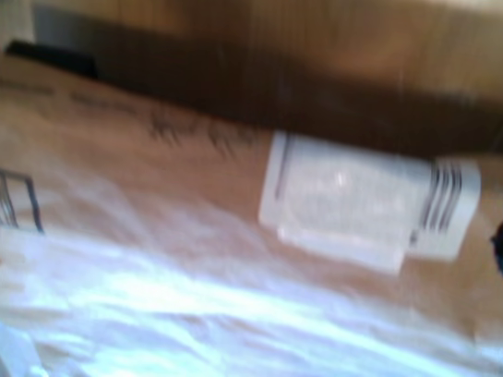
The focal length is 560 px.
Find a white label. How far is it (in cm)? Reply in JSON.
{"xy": [357, 200], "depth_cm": 20.8}
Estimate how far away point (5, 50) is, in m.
0.31
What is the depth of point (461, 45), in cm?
26.0
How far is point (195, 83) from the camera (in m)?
0.33
